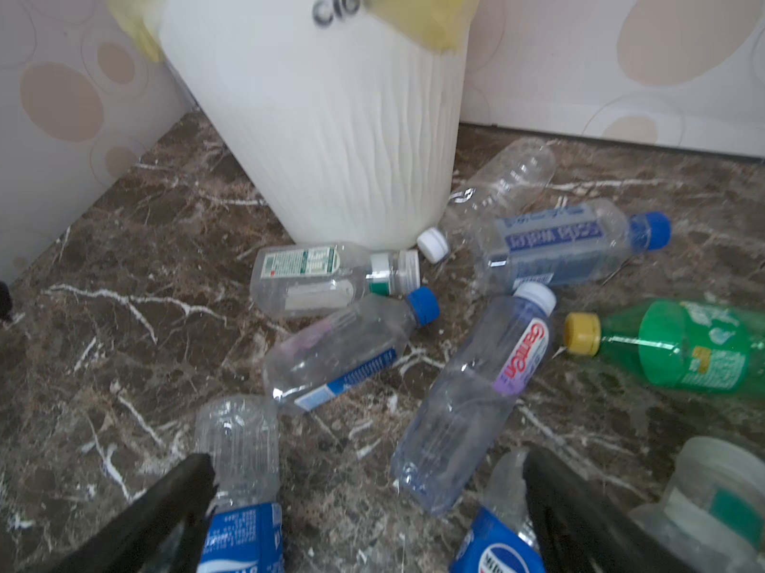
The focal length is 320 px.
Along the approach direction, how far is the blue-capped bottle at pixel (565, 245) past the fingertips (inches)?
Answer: Still 7.4 in.
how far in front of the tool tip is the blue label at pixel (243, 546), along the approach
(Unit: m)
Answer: Around 0.050 m to go.
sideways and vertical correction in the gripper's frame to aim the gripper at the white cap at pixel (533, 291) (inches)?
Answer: It's 5.5 in right and 1.5 in down.
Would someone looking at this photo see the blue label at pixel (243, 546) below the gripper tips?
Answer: Yep.
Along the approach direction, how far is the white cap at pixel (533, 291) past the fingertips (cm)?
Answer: I'd say 17.2 cm.
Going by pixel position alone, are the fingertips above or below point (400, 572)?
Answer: In the image, the fingertips are above point (400, 572).
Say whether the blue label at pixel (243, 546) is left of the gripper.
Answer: yep
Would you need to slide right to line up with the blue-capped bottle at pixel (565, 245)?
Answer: yep
